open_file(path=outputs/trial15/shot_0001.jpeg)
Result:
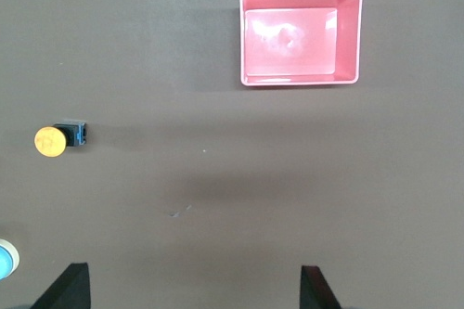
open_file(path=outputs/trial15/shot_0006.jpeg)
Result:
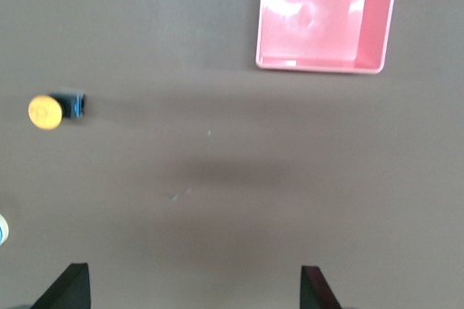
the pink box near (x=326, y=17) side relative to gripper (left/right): right
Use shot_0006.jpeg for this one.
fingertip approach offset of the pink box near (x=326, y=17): 31.3 cm
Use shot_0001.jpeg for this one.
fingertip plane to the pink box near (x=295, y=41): 35.3 cm
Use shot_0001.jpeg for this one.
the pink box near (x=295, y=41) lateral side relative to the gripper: right
